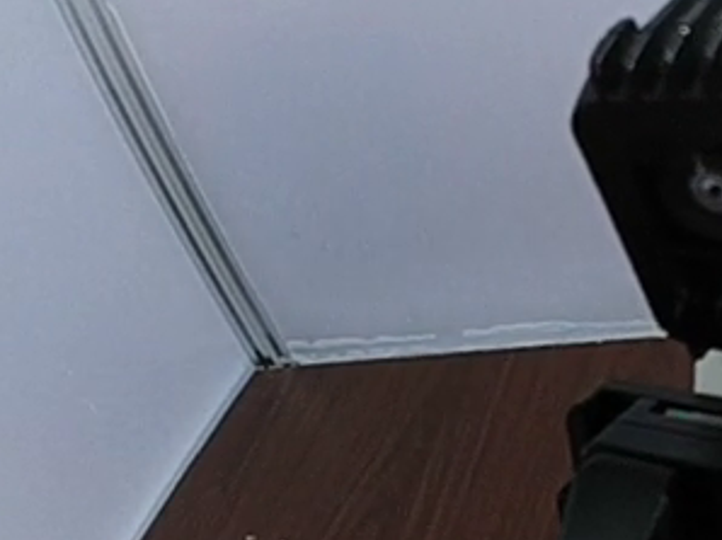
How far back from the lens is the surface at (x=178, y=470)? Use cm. 77.7 centimetres
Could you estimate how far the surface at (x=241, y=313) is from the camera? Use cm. 88.6 centimetres
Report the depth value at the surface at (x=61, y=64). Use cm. 73.7 centimetres
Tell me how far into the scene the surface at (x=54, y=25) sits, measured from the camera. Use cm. 73.2 centimetres
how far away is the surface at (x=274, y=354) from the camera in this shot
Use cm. 89.9 centimetres
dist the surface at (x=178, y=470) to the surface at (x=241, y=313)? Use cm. 19.0 centimetres
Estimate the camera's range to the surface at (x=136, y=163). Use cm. 80.4 centimetres
